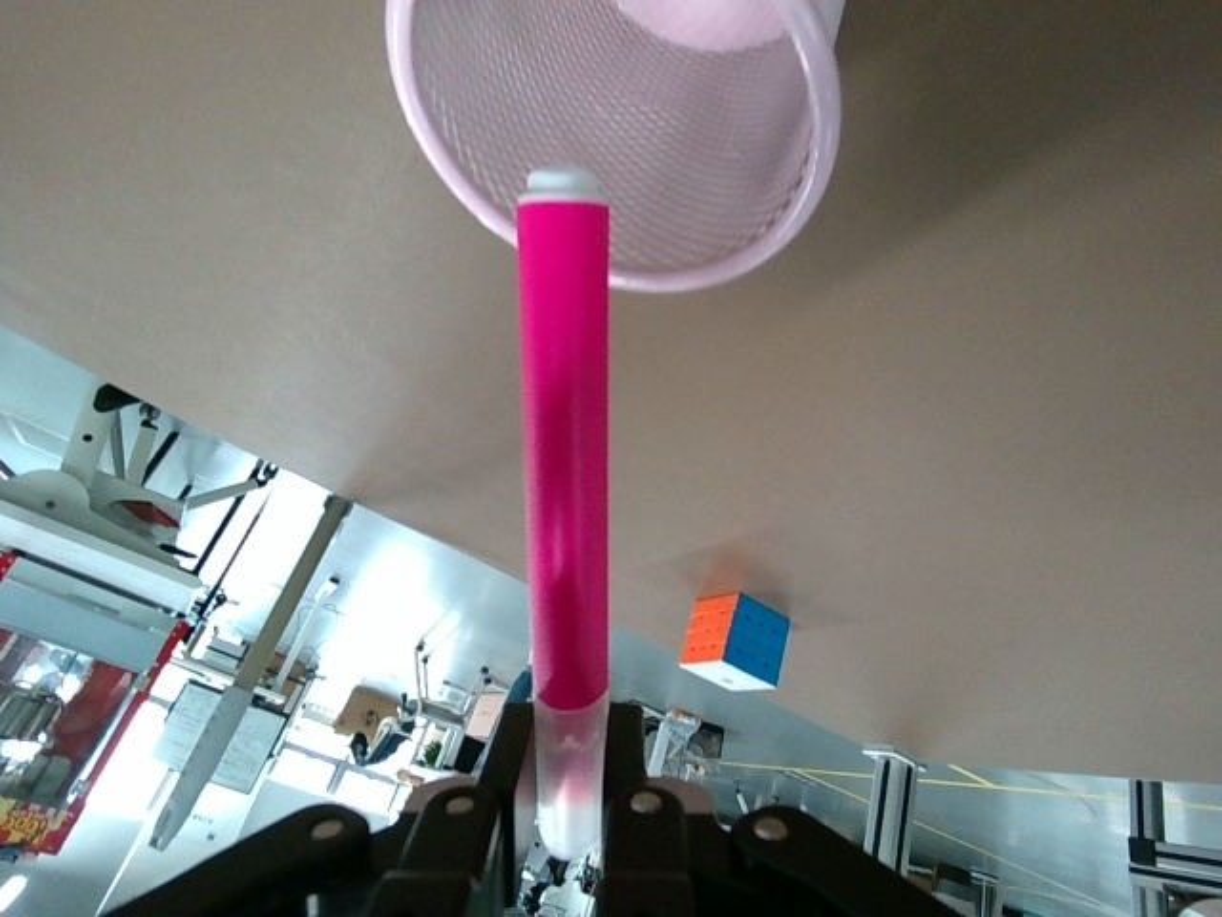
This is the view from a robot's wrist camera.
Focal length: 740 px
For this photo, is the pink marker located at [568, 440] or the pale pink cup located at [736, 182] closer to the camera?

The pink marker.

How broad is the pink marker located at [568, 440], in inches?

0.5 inches.

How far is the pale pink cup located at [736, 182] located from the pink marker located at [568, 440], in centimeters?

9.3 centimeters.

